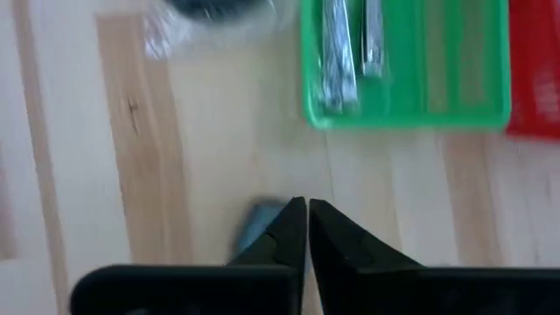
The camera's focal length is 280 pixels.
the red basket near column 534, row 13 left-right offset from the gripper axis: Right by 14.5 centimeters
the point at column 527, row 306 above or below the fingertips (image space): Below
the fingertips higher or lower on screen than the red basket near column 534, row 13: Lower
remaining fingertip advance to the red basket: 9.8 centimeters
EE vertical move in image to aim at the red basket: Up
